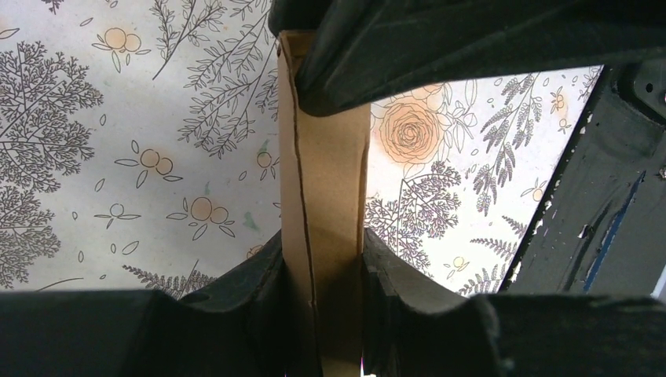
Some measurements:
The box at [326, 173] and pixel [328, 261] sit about 3 centimeters from each other.
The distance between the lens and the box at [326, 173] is 10 centimeters.
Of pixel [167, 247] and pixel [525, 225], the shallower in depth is pixel [167, 247].
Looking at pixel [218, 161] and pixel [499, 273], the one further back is pixel [499, 273].
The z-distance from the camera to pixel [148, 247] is 18 centimeters.
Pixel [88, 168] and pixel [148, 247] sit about 5 centimeters from each other.
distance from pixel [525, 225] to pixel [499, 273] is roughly 4 centimeters
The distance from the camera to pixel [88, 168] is 17 centimeters.
